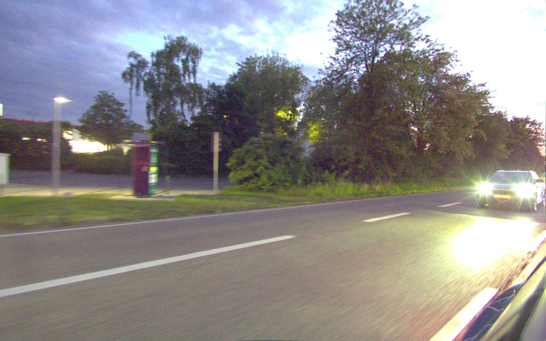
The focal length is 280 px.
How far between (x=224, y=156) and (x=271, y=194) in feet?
51.4

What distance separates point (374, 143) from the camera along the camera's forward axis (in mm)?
24278

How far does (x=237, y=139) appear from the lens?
1360 inches

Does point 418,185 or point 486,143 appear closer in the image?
point 418,185

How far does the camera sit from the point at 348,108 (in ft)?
85.4

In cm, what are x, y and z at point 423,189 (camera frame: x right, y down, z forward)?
(1228, 170, 2251)

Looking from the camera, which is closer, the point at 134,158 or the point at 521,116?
the point at 134,158

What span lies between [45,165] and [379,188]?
103 ft

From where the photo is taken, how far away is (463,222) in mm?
8170

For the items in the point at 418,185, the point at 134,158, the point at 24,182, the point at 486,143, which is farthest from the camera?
the point at 486,143

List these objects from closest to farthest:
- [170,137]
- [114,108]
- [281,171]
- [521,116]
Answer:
1. [281,171]
2. [170,137]
3. [114,108]
4. [521,116]

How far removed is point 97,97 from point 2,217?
125 ft

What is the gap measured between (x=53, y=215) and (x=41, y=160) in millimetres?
28902

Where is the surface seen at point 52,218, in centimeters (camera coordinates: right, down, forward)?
(-556, 126, 724)

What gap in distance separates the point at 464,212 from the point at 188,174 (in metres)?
24.0

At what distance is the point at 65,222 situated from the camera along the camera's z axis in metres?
7.05

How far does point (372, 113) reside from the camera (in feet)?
82.8

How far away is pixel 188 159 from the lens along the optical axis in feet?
94.3

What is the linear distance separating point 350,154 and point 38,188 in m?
18.9

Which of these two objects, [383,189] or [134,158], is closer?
[134,158]

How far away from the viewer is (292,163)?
1826 centimetres

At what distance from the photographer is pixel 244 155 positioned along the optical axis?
17.1 m

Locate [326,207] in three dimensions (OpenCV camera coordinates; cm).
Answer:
(227, 154, 1121)
